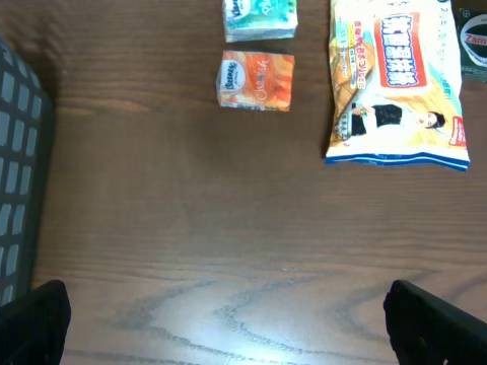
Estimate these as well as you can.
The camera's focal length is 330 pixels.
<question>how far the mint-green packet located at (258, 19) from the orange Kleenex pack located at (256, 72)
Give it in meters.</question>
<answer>It's about 0.055 m.</answer>
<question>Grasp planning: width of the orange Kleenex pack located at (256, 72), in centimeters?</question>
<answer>About 7.3 cm, judging by the image.</answer>
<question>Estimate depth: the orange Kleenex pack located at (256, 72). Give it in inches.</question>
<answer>Roughly 12.8 in.</answer>
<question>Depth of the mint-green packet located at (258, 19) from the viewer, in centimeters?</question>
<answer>Its depth is about 32.9 cm.</answer>
